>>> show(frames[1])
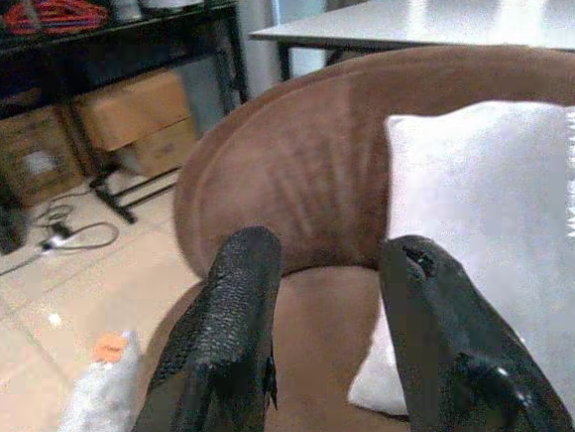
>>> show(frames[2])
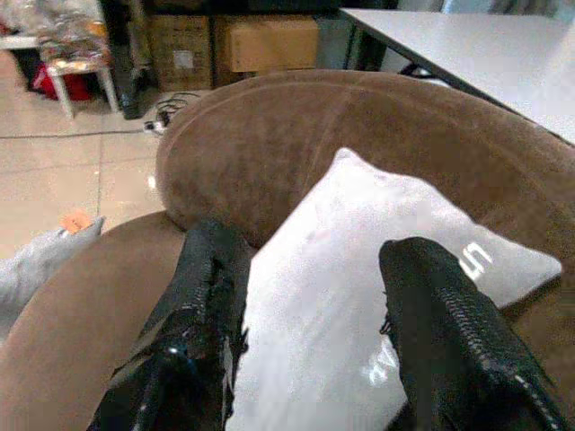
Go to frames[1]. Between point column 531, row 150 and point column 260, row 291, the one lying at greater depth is point column 531, row 150.
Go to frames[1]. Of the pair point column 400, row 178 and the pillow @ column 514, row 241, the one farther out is point column 400, row 178.
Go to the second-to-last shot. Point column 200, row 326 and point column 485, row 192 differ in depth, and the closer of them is point column 200, row 326.
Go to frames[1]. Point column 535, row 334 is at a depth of 414 mm.
